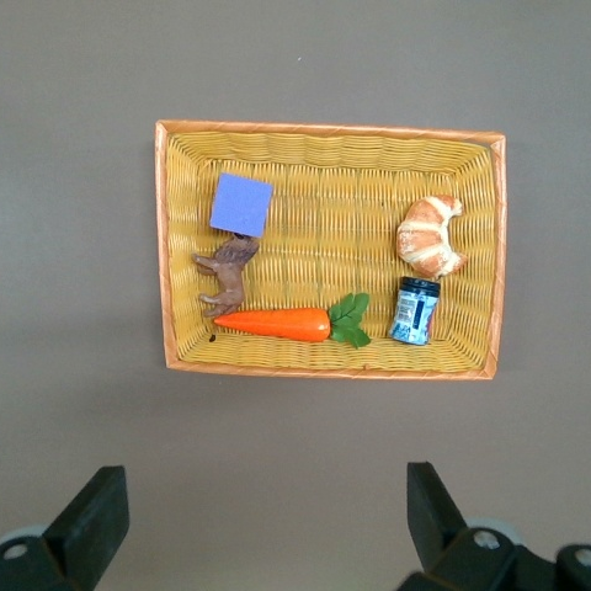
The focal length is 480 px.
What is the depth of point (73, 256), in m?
0.602
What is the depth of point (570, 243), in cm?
61.2
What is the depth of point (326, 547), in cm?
65.4
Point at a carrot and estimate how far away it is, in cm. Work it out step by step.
Position in the image: (313, 325)
Edge pixels: (217, 324), (360, 320)
Size in the image = sqrt((360 - 217)**2 + (324 - 320)**2) = 143 px
Physical size ~ 17.7 cm
Distance = focal length * physical size / size in the image = 480 * 17.7 / 143 = 59.4 cm
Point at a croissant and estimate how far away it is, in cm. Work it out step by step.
Position in the image: (422, 234)
Edge pixels: (427, 197), (433, 276)
Size in the image = sqrt((433 - 427)**2 + (276 - 197)**2) = 79 px
Physical size ~ 9.4 cm
Distance = focal length * physical size / size in the image = 480 * 9.4 / 79 = 57.1 cm
